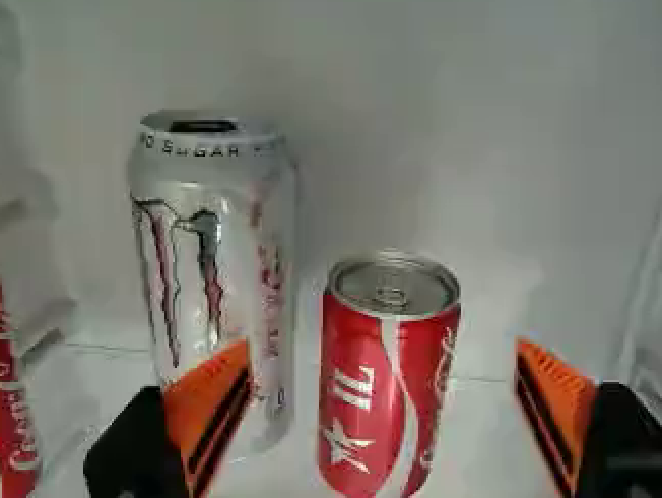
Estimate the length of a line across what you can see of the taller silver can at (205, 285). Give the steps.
True size ≈ 5.9 cm
Opposite edges: (145, 285), (293, 285)
Apparent size = 293 - 145 = 148 px
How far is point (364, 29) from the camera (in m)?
0.243
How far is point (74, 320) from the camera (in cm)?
31.4
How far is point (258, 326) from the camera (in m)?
0.204
